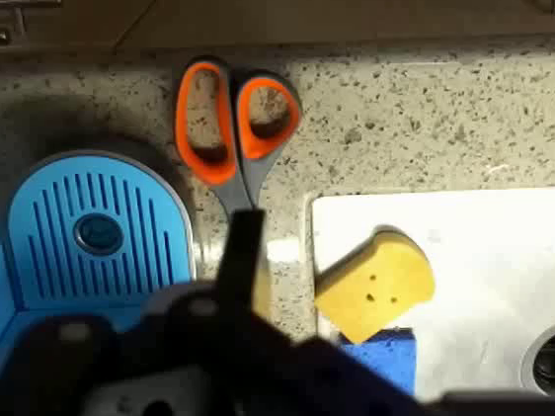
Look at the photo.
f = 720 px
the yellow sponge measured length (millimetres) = 106
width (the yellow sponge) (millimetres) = 73
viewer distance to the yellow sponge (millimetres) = 655
